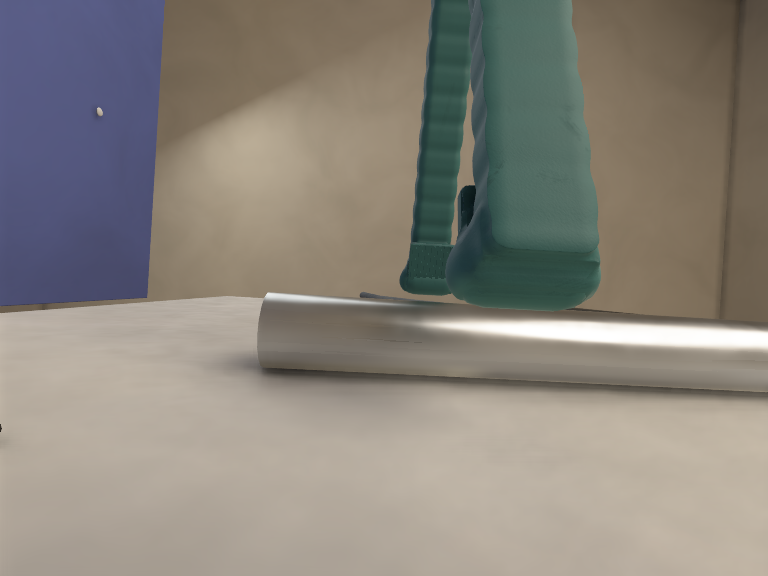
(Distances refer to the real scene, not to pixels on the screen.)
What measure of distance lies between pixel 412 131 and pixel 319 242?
0.833 m

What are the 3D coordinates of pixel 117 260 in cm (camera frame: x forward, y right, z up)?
(120.6, -80.1, 8.3)

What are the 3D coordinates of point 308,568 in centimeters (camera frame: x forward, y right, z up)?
(7.2, -1.3, -5.0)

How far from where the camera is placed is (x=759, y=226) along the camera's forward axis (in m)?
2.167

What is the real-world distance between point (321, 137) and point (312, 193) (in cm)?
32.4

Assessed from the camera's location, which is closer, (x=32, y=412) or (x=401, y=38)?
(x=32, y=412)

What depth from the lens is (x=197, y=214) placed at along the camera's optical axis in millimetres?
2271

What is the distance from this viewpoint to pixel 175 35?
2259 mm

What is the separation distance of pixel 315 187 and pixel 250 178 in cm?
37.0

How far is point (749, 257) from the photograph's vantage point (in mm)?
2213

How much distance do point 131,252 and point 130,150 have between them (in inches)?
12.35

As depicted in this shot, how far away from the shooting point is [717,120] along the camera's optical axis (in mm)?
2371

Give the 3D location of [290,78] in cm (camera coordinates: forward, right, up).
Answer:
(228.3, -53.2, 119.2)

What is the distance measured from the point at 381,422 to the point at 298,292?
2.198 meters

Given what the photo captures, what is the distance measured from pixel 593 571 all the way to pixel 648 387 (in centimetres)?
20.5

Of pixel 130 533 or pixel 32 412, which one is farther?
pixel 32 412

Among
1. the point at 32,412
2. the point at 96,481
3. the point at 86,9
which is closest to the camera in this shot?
the point at 96,481

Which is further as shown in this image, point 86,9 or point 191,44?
point 191,44

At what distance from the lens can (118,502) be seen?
0.088 m

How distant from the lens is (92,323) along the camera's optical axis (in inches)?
14.60

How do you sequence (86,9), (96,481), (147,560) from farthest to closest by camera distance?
(86,9), (96,481), (147,560)

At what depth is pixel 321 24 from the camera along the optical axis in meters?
2.287

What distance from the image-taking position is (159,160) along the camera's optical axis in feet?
7.418
